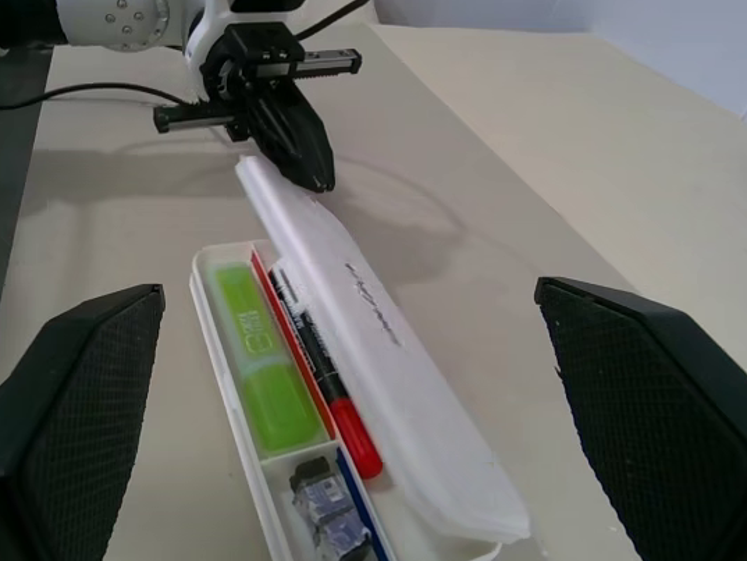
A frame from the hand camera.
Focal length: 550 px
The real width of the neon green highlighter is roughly 2.5 centimetres.
